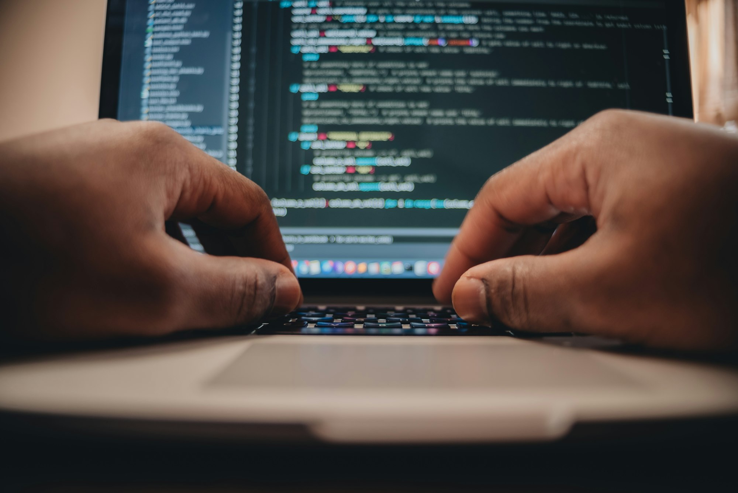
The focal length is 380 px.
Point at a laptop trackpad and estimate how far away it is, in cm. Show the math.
Pixel: (416, 365)
Edge pixels: (218, 374), (634, 383)
Size in pixels = sqrt((634 - 218)^2 + (383 - 374)^2) = 416 px
Physical size ≈ 14.0 cm
Distance from the camera = focal length * physical size / size in pixels = 380 * 14.0 / 416 = 12.8 cm
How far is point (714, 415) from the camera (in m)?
0.099
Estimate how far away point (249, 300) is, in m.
0.180
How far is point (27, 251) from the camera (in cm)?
14.4
